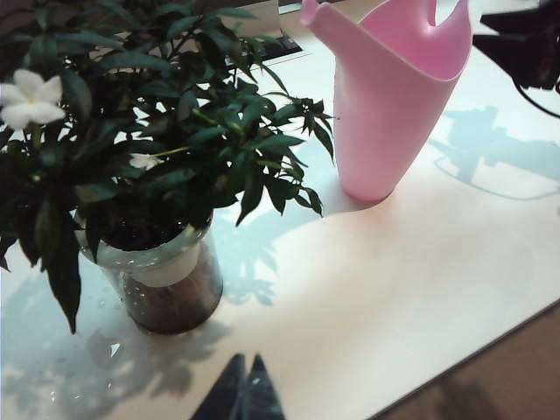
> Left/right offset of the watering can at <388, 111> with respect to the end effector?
9.9 cm right
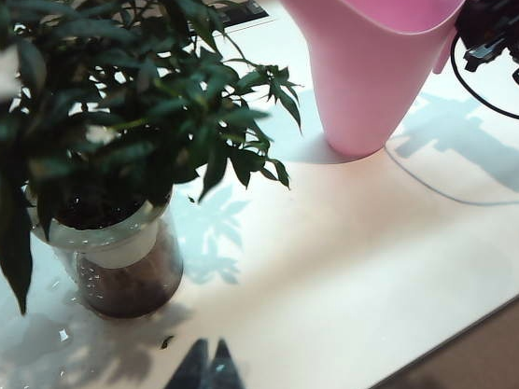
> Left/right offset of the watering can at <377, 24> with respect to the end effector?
11.4 cm right
